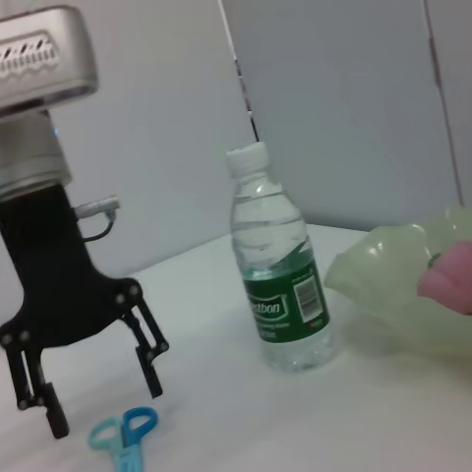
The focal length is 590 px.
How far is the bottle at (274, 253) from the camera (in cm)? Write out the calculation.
Real size ≈ 17.6 cm
Edge pixels: (243, 149), (308, 367)
Size in the image = √((308 - 243)² + (367 - 149)²) = 227 px
Distance from the camera = focal length · real size / size in the image = 590 · 17.6 / 227 = 45.7 cm
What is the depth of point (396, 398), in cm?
40.0
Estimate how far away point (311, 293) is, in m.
0.453
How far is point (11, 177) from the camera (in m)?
0.338
